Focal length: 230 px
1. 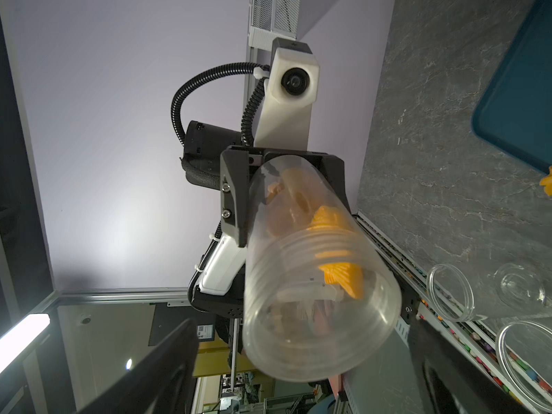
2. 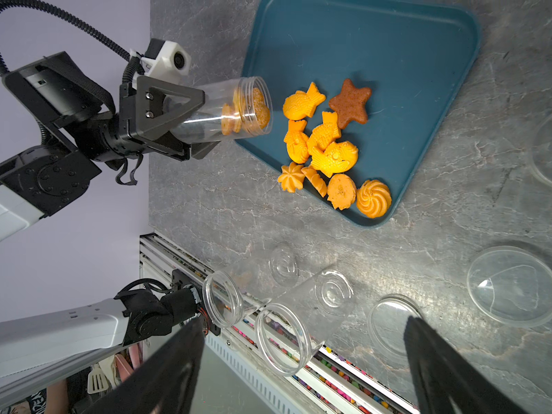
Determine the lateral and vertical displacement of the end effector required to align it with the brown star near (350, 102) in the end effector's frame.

Right by 51 mm, up by 63 mm

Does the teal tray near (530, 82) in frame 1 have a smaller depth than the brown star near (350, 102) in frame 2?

Nope

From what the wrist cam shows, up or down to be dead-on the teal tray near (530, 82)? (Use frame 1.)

Up

